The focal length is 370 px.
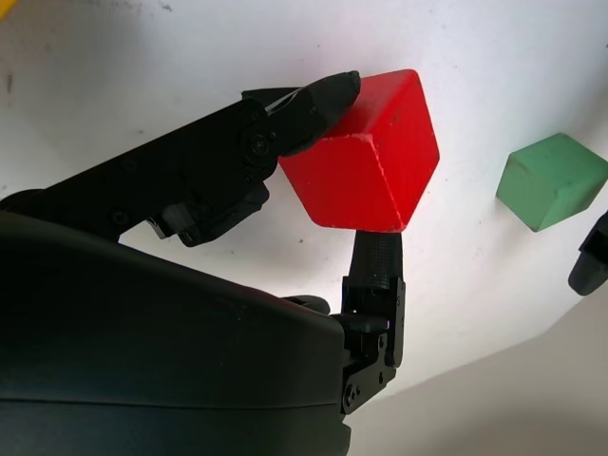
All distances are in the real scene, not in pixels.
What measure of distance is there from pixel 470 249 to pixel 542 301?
1.253ft

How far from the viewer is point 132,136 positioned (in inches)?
6.19

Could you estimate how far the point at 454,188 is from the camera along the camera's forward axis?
11.14 inches

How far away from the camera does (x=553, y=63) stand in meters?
0.23

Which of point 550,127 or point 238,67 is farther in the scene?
point 550,127

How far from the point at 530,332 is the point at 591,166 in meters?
0.67

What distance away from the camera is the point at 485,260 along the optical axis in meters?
0.41

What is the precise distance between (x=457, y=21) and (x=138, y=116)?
6.08 inches

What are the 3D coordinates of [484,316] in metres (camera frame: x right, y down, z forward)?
(0.265, 0.134, 0.570)

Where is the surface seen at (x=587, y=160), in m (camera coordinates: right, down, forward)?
(0.195, -0.049, 0.262)

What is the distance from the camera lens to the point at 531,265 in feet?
1.59

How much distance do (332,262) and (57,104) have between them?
20.1 cm

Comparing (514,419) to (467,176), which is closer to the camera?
(467,176)

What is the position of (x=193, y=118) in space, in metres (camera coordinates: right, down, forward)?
(-0.052, -0.048, 0.162)

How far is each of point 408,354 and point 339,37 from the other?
1.621 ft

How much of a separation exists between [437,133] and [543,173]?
9.3 cm

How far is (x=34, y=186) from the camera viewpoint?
15.6 cm

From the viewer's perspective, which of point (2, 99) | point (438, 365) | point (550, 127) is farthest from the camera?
point (438, 365)

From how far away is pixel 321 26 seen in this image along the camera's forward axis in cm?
15.6

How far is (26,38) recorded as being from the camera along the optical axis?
12.1 centimetres

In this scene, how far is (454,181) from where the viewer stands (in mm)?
276

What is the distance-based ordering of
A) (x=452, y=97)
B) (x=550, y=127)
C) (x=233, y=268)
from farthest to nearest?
(x=550, y=127) → (x=233, y=268) → (x=452, y=97)

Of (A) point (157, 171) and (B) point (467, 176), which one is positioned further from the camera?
(B) point (467, 176)
